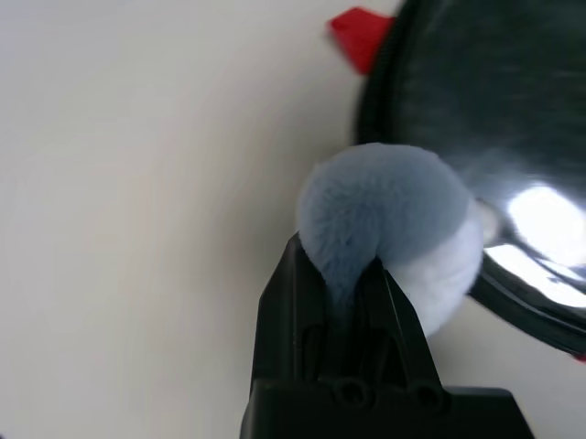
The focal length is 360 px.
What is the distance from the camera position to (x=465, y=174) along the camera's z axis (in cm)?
19.1

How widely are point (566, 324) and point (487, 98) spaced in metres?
0.122

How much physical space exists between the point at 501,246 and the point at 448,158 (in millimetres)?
53

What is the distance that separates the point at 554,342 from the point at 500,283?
3.6cm

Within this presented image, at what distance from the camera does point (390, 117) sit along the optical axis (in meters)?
0.201

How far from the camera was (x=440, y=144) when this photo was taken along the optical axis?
0.195 meters

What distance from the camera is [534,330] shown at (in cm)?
17.9

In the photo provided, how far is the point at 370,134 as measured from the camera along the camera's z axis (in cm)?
20.2

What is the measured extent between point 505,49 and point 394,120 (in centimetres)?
6.7

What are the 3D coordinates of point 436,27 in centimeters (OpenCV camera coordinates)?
(7.9, -10.7, 19.7)

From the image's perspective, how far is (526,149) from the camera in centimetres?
18.6

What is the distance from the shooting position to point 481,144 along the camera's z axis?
19.1cm

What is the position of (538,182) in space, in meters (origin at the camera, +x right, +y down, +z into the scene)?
(0.126, -0.020, 0.184)

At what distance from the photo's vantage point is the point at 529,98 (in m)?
0.187

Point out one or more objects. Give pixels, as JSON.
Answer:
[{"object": "fluffy grey-white ball", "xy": [385, 210]}]
